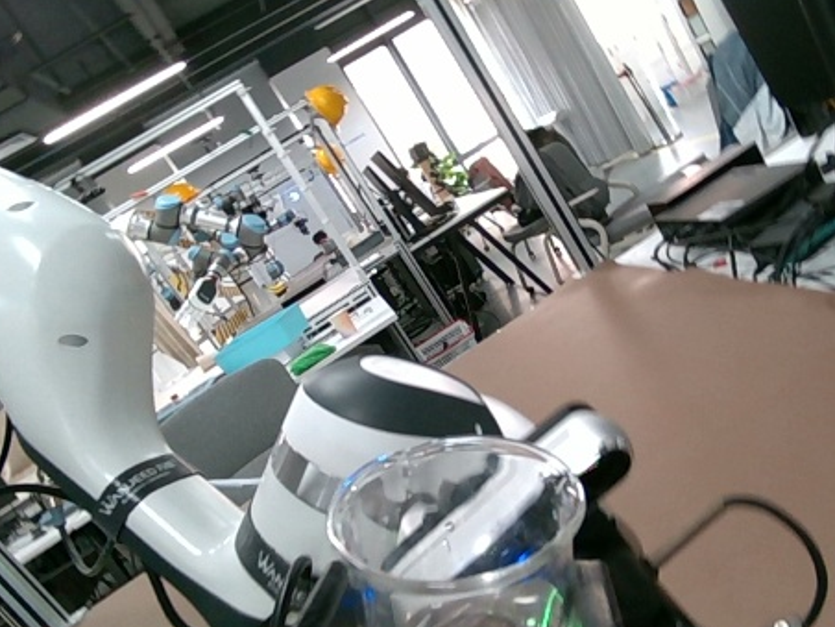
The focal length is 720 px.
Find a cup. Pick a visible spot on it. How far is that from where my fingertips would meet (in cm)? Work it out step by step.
Where the fingertips would meet: pixel (469, 592), depth ≈ 16.4 cm
Cup: pixel (451, 531), depth ≈ 16.5 cm
Ahead = object depth - fingertip depth = 16.5 - 16.4 = 0.1 cm
Right of the fingertips ≈ -0.4 cm
Down from the fingertips ≈ -1.4 cm
Straight-line distance = sqrt(ahead^2 + right^2 + down^2) = sqrt(0.1^2 + (-0.4)^2 + (-1.4)^2) = 1.5 cm
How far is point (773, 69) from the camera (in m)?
1.03
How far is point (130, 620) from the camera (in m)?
1.08
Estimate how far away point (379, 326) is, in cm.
239.6
